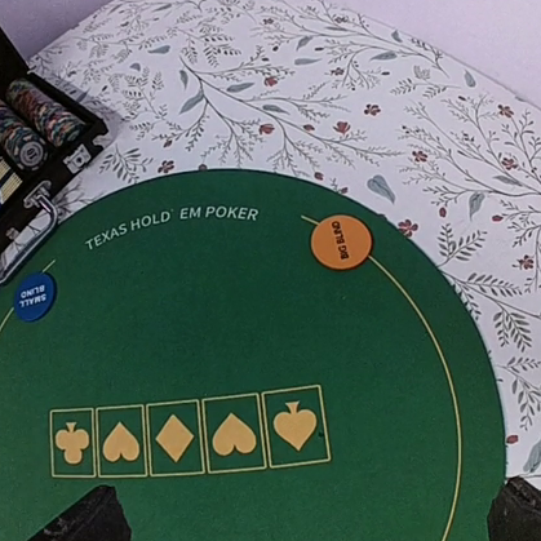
What's the along-axis gap between the gripper tips and the orange disc at (342, 239)? A rough figure will do. Say it as you would aloud.

twenty-seven centimetres

Would a move to the left bring the gripper in line with the orange disc at (342, 239)?

no

